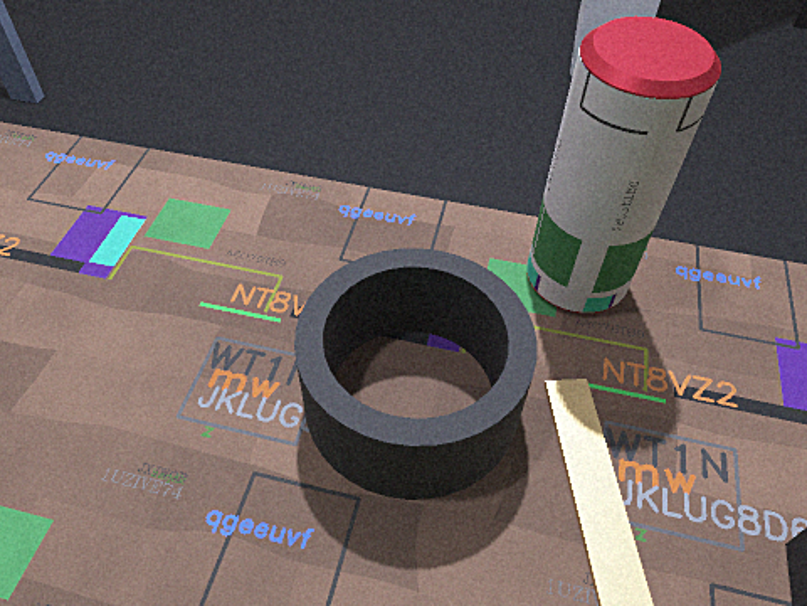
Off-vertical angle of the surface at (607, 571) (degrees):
90
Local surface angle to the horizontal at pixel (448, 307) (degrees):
90
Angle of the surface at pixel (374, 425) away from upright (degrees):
90
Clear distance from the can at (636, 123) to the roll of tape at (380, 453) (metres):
0.039
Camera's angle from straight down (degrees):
39
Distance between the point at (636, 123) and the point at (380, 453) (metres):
0.156
